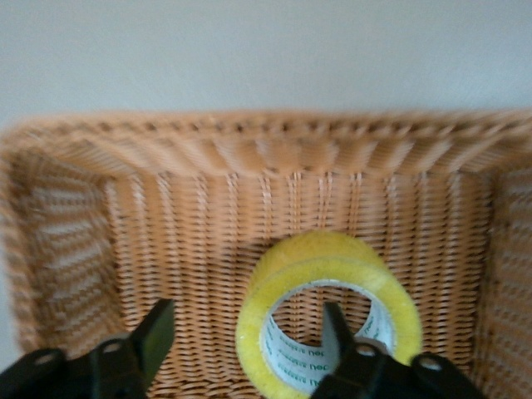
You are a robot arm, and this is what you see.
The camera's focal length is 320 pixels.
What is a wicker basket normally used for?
It is normally used for holding or carrying things.
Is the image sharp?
No, it looks somewhat blurry, especially around the gripper and edges.
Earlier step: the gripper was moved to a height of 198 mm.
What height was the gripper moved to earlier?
198 mm
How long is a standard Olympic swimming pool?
A standard Olympic swimming pool is 50 metres long.
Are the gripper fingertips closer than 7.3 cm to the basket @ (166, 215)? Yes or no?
No.
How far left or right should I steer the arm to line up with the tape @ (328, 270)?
4.5 cm right.
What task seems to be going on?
Picking up or placing a tape roll
